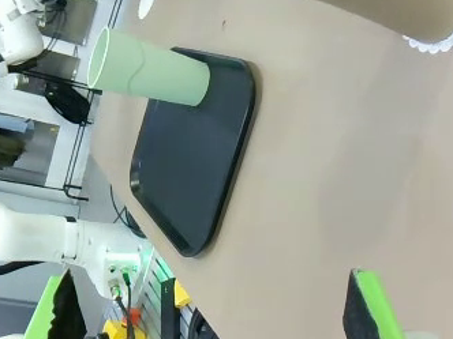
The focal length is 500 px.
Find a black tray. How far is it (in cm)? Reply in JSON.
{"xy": [190, 147], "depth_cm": 70.5}
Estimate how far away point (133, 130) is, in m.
0.957
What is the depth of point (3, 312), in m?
4.674
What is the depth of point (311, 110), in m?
0.482
